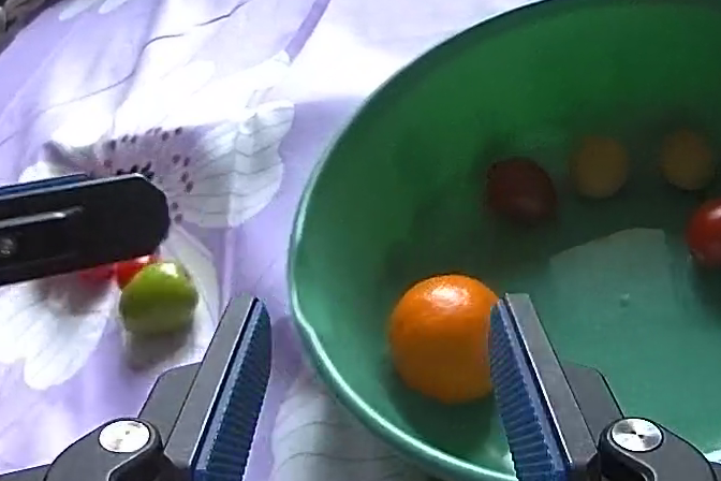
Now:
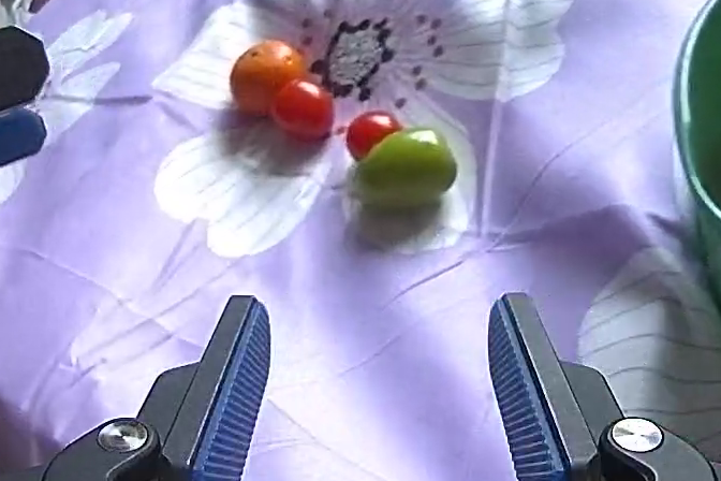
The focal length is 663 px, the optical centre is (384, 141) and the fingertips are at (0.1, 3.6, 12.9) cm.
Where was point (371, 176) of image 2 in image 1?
[129, 308]
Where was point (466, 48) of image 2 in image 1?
[208, 181]
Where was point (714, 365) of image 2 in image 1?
[367, 450]
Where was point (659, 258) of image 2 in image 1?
[321, 357]
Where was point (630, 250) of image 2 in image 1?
[304, 352]
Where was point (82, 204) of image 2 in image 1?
out of view
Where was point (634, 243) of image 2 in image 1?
[306, 345]
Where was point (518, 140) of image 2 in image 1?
[246, 259]
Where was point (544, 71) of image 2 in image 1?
[267, 192]
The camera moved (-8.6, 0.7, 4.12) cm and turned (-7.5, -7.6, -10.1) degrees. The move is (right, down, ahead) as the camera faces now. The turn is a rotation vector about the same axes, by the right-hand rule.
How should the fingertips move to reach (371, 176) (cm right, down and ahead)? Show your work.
Match in image 1: (129, 308)
Lens distortion: too large to triangulate
Depth ~ 27.2 cm
Right of the camera = (x - centre x) * depth / focal length = (371 - 384) * 27.2 / 663 = -0.5 cm
Down from the camera = (y - centre y) * depth / focal length = (176 - 141) * 27.2 / 663 = 1.4 cm
From the fingertips = (right, down, depth) - fingertips = (-0.5, 1.4, 27.2) - (0.1, 3.6, 12.9) = (-0.6, -2.2, 14.3) cm
Between the fingers? no
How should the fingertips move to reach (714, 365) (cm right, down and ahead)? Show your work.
Match in image 1: (367, 450)
Lens distortion: too large to triangulate
Depth ~ 16.1 cm
Right of the camera ~ 9.2 cm
Down from the camera ~ 6.3 cm
From the fingertips = (right, down, depth) - fingertips = (9.2, 6.3, 16.1) - (0.1, 3.6, 12.9) = (9.1, 2.7, 3.2) cm
Between the fingers? no
